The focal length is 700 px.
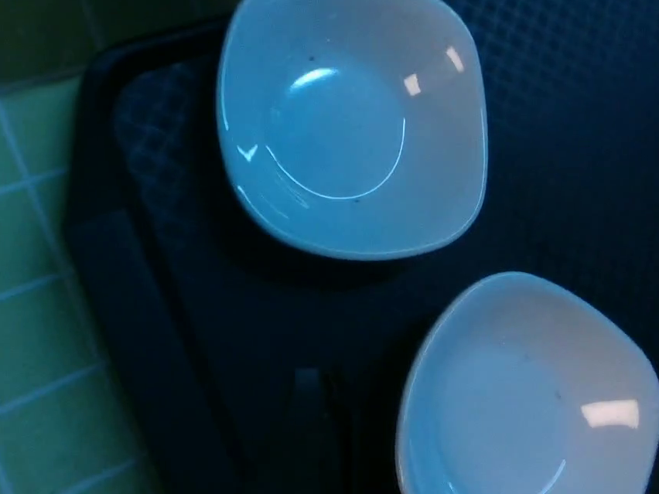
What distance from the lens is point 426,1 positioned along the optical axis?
1.053 ft

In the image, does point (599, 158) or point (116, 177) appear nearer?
point (116, 177)

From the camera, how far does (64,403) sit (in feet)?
0.855

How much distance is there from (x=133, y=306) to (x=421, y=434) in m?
0.135

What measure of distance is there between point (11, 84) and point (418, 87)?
0.586ft

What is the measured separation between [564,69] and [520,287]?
137mm

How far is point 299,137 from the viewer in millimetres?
311

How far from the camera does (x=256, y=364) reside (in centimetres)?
29.2

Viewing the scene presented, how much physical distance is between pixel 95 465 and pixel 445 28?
240mm

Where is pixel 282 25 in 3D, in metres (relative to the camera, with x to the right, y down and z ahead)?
(-0.020, -0.095, 0.301)

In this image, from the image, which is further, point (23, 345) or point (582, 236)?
point (582, 236)

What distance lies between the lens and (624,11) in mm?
409

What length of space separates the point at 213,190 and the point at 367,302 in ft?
0.281

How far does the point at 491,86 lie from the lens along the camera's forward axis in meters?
0.365

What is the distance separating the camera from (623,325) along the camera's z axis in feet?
1.229

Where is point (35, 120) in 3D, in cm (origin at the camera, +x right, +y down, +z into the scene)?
(-11.9, -5.1, 27.5)

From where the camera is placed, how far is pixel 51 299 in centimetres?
26.6

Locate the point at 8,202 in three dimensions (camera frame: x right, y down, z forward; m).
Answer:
(-0.126, -0.017, 0.266)

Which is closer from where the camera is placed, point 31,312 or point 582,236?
point 31,312

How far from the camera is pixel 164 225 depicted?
0.944ft

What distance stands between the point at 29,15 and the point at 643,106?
0.320 metres
